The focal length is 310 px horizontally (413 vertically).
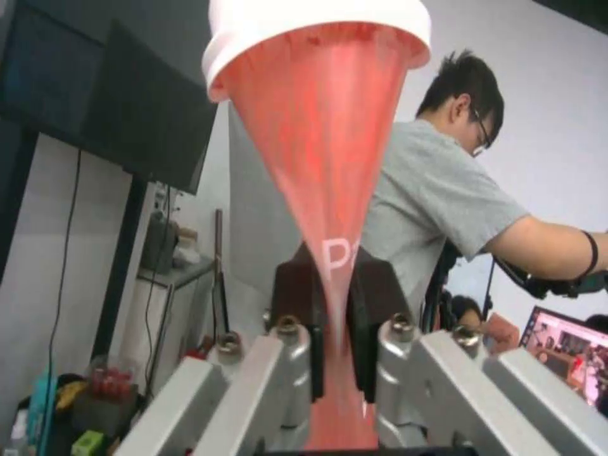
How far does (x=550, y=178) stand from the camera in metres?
2.601

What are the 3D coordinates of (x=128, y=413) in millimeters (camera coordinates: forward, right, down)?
(978, -565, 440)

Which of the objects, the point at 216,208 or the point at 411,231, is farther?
the point at 216,208

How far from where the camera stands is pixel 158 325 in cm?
158.1

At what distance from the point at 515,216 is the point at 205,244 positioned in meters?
2.313

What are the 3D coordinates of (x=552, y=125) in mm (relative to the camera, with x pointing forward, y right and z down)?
(2609, 2115, -672)

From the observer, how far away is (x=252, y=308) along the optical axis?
3084 millimetres

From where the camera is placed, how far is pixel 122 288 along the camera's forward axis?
1155 millimetres

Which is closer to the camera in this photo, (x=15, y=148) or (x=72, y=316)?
(x=15, y=148)

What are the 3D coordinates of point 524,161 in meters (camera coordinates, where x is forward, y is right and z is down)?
(2.625, 1.887, -0.438)

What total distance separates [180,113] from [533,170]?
9.395 feet

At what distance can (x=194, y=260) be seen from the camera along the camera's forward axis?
82.76 inches

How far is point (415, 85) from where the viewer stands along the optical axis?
267.9 cm

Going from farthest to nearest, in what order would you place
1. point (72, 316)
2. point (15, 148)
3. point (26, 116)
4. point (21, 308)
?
point (72, 316)
point (21, 308)
point (15, 148)
point (26, 116)

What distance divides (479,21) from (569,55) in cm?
77.3

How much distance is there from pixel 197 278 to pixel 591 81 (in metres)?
3.389

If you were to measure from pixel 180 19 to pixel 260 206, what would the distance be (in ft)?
2.451

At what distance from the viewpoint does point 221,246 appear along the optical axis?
8.575 ft

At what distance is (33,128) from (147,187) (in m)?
0.697

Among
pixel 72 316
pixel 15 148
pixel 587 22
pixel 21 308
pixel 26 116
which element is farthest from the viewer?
pixel 587 22

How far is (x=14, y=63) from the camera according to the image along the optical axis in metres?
0.428

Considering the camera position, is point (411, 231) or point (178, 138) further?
point (178, 138)

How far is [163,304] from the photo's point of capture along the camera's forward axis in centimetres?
157.7
